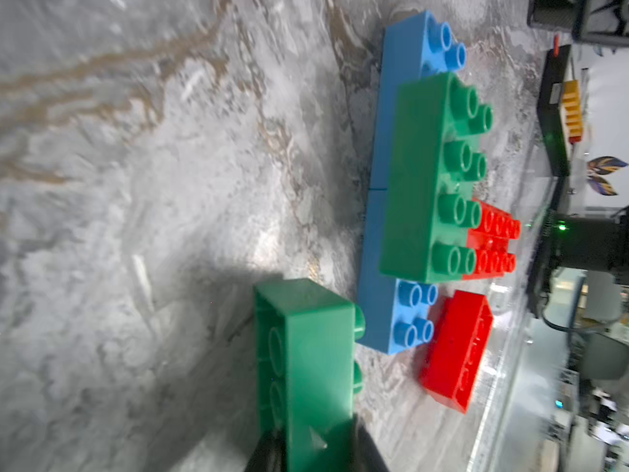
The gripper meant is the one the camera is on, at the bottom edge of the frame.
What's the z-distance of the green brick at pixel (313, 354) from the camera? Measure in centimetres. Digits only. 8.4
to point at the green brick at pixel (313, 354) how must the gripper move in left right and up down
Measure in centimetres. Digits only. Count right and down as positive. (-0.1, -3.1)
